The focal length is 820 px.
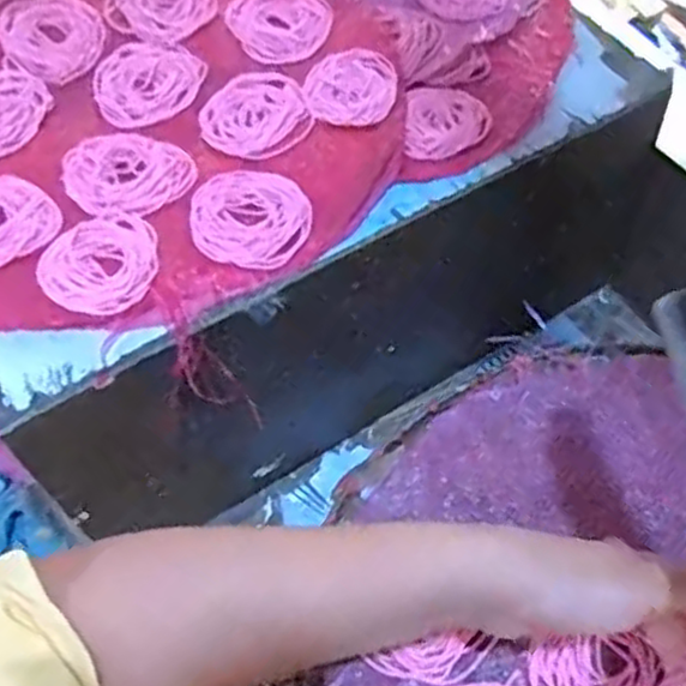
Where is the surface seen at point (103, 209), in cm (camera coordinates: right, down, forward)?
(-14.7, -8.2, 53.8)

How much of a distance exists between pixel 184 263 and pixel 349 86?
18.3 cm

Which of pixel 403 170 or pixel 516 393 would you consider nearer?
pixel 516 393

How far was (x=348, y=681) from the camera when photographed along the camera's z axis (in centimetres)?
40.7

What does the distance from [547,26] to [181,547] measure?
0.507 m

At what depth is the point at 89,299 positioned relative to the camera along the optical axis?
0.500m

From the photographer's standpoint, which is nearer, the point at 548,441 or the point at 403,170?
the point at 548,441

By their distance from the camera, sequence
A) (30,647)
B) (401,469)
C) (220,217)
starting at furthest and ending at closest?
(220,217), (401,469), (30,647)

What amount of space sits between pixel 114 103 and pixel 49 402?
22.9cm

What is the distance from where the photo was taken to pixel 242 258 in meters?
0.523

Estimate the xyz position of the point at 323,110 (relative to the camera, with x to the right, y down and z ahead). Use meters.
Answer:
(-0.012, -0.159, 0.580)

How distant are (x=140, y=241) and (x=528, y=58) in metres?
0.325

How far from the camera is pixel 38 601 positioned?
1.071ft

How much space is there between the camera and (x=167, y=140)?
57.6cm

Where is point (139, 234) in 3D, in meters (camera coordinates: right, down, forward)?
(-0.122, -0.065, 0.524)

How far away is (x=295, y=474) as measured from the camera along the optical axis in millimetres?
715

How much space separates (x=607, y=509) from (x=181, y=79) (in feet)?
1.356

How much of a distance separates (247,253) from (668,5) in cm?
64.2

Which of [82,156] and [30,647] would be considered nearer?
[30,647]

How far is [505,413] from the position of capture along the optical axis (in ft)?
1.596

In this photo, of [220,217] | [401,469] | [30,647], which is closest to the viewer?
[30,647]

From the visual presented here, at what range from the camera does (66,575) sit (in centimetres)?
34.1

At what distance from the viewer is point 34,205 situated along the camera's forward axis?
535 millimetres
